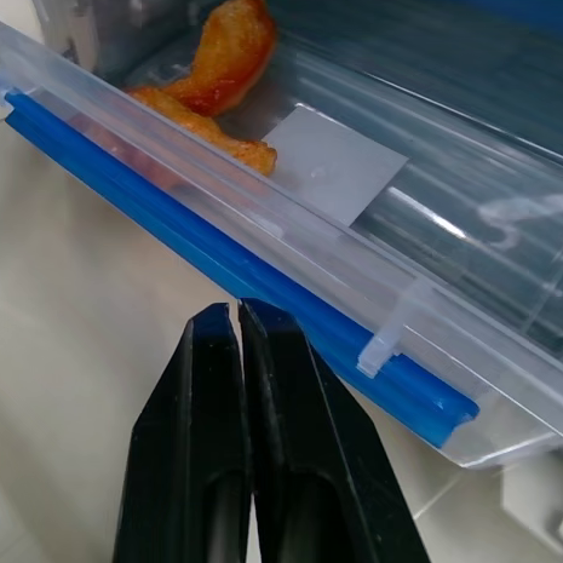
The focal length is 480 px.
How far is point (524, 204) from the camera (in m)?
0.187
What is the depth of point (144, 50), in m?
0.235
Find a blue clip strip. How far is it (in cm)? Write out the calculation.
Position in the image: (231, 264)
Opposite edges: (8, 117), (457, 426)
Size in the image = √((457 − 8)² + (426 − 117)²) = 545 px
True size ≈ 15.2 cm
Depth = focal length × true size ÷ size in the image = 480 × 15.2 ÷ 545 = 13.4 cm
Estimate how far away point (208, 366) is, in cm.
7.0
